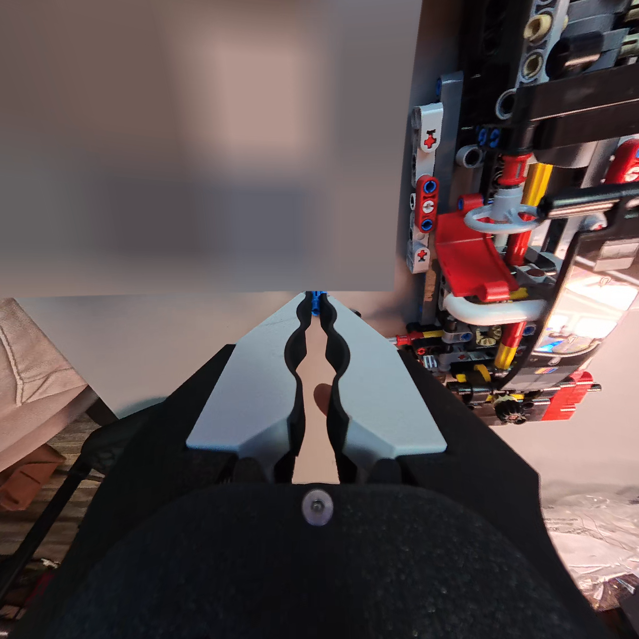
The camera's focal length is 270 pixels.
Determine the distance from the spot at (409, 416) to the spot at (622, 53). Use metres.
About 0.124 metres
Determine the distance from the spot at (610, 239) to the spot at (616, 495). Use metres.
About 0.452 metres
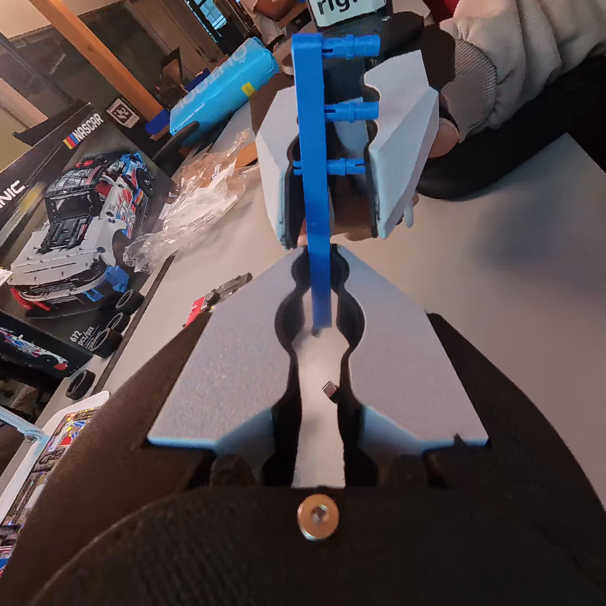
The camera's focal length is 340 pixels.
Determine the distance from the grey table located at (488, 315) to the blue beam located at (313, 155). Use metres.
About 0.158 metres
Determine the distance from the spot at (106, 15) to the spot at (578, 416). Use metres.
About 6.847 metres
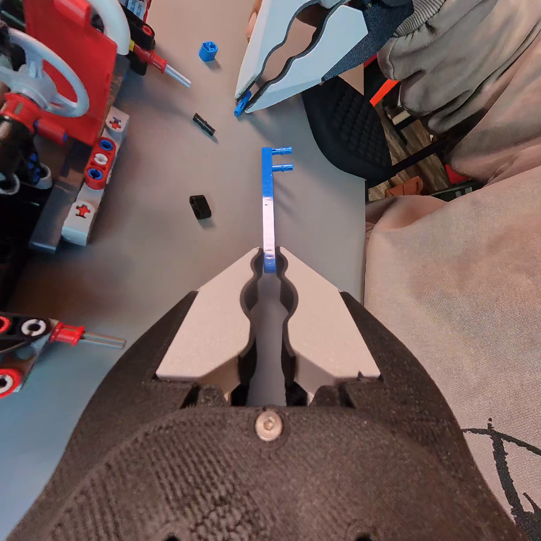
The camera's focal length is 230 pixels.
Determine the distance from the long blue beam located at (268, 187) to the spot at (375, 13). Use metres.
About 0.140 metres
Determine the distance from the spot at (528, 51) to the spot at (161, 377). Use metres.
About 0.458 metres
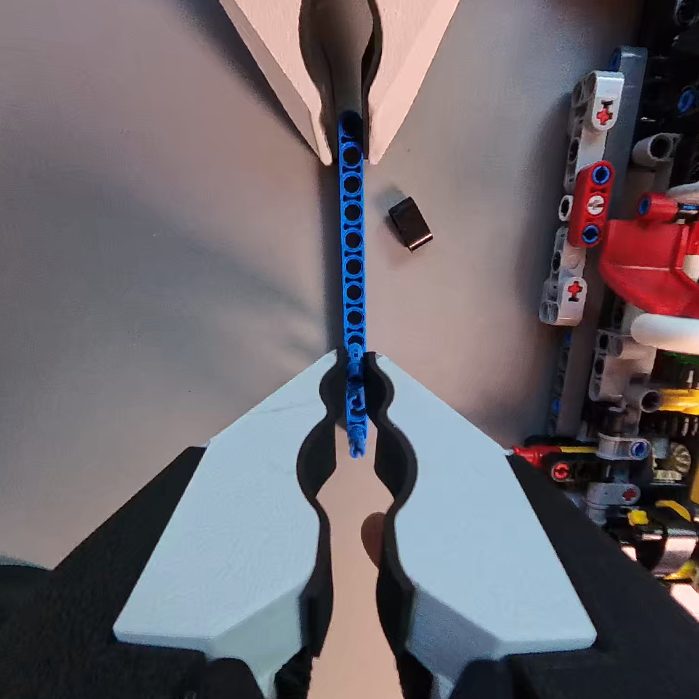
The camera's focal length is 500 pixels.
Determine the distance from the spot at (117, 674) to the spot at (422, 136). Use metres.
About 0.157 metres
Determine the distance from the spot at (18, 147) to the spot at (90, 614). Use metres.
About 0.149 metres
